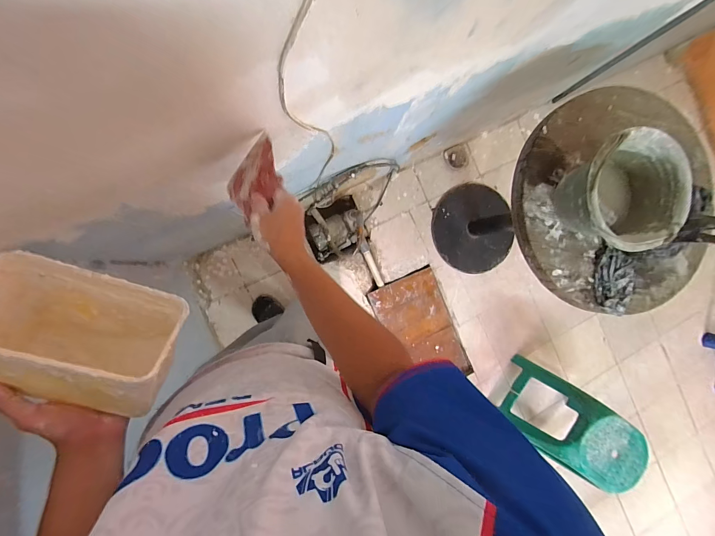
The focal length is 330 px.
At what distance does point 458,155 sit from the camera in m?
1.567

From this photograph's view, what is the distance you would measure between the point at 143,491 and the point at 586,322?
1.982m

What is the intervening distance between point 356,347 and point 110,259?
69.3 cm

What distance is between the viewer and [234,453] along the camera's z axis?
0.961 feet

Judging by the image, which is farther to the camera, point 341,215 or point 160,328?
point 341,215

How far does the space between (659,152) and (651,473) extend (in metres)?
1.890

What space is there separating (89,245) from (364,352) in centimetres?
61.5

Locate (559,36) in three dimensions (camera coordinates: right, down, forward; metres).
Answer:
(0.454, -0.520, 0.744)

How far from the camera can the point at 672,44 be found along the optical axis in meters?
1.636

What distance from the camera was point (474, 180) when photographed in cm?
159.2

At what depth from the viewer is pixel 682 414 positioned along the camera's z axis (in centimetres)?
175.8

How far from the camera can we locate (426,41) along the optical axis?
48.5cm

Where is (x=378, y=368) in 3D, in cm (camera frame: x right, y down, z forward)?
(2.8, 13.6, 45.2)

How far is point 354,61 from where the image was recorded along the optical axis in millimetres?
449

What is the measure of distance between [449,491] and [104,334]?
1.490 ft

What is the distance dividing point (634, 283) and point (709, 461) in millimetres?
1707

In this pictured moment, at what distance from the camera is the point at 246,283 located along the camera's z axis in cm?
136.8

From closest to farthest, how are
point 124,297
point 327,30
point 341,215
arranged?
point 327,30
point 124,297
point 341,215

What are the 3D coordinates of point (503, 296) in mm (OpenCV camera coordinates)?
(713, 140, 1613)

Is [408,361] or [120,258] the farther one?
[120,258]

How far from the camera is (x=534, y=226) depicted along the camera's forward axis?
0.814 m

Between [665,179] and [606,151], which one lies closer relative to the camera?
[606,151]

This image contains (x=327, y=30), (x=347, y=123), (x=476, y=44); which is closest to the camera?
(x=327, y=30)
